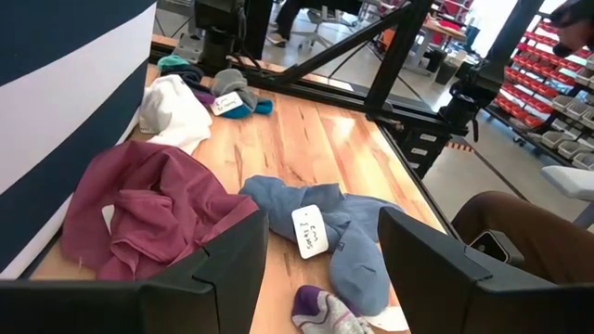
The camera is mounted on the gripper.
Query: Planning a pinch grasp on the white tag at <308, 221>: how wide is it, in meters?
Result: 0.030 m
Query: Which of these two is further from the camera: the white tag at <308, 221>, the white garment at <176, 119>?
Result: The white garment
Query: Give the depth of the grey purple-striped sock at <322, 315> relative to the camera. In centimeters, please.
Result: 24.2 cm
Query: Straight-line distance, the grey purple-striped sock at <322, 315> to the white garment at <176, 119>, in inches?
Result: 11.6 in
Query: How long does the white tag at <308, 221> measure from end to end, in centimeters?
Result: 5.0 cm
